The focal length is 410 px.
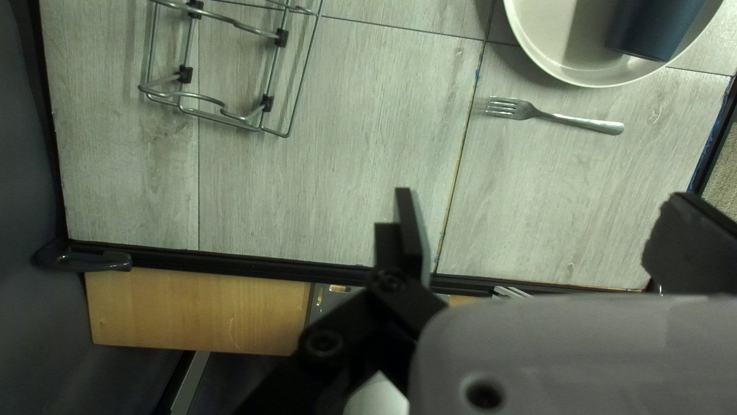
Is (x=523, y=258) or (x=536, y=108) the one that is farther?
(x=523, y=258)

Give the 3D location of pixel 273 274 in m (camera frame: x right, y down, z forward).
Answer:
(-0.120, 0.086, 0.536)

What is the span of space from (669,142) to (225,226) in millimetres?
561

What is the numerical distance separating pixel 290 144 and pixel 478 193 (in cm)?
24.0

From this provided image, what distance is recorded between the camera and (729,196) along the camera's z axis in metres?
0.539

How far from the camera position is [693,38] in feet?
1.473

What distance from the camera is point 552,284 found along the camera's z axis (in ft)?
1.889

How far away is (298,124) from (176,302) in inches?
11.57

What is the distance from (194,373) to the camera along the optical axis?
77.3cm

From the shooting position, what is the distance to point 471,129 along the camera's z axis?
49.1 cm

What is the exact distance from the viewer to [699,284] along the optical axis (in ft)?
0.409

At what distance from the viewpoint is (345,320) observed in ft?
0.332

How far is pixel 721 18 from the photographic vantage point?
462 millimetres

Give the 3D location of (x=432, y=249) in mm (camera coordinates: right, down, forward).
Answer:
(87, 55, 546)

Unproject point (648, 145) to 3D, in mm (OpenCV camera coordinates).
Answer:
(349, -78, 510)

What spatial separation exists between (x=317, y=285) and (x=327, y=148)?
0.185 m

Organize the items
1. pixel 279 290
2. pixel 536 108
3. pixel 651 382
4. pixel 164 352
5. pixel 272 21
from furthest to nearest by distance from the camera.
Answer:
pixel 164 352 → pixel 279 290 → pixel 536 108 → pixel 272 21 → pixel 651 382

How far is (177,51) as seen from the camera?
44.3 cm

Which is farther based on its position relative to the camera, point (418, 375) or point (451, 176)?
point (451, 176)

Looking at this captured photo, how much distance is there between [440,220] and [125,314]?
1.437ft

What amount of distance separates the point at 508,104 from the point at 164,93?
1.269 feet

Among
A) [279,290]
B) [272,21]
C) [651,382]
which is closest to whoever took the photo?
[651,382]

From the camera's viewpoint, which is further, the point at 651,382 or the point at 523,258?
the point at 523,258
